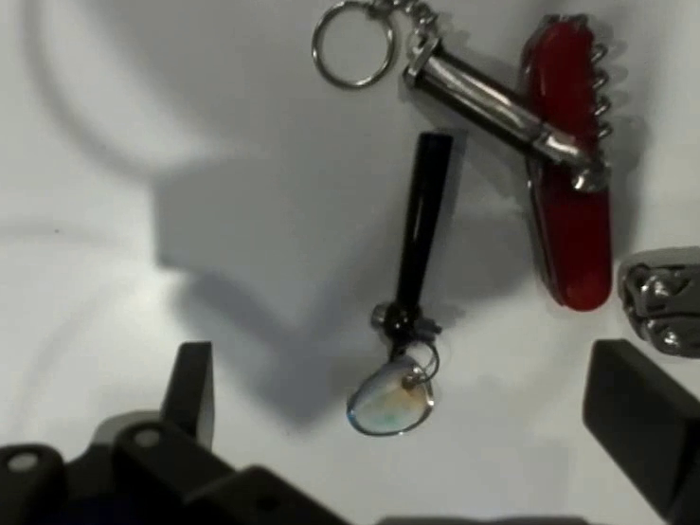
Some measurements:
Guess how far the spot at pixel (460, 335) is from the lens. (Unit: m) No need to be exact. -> 0.26 metres
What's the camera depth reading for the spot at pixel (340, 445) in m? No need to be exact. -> 0.26 metres
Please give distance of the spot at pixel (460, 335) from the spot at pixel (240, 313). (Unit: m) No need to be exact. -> 0.08 metres
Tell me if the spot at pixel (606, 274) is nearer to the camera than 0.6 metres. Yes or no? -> yes
